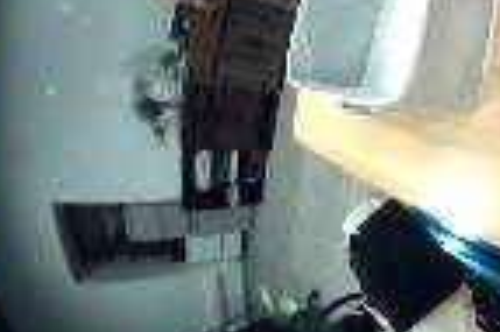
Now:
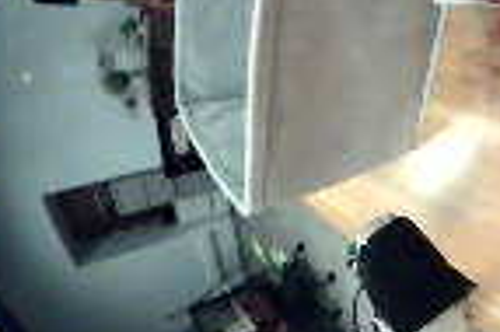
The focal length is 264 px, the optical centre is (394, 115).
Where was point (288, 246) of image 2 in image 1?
[300, 294]
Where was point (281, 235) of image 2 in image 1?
[292, 285]
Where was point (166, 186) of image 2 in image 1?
[180, 221]
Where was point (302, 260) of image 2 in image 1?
[315, 307]
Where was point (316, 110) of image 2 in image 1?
[440, 42]
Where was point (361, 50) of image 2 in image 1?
[459, 20]
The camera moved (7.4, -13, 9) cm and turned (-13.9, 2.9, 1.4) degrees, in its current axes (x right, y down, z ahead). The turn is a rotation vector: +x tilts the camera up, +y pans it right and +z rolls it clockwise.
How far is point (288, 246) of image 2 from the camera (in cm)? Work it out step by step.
In image 1: (300, 294)
Lens distortion: too large to triangulate
Depth ≈ 223.0 cm
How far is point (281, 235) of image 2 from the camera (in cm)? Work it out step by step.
In image 1: (292, 285)
Lens distortion: too large to triangulate
Depth ≈ 227.8 cm
